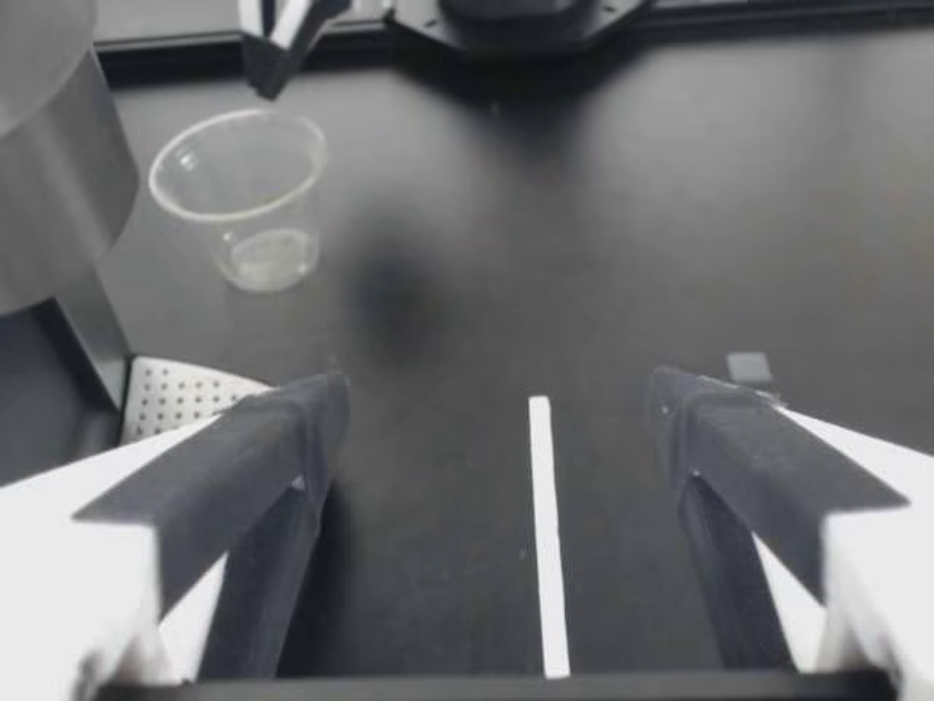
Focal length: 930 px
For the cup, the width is 0.081 m.
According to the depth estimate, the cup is 0.516 m from the camera.
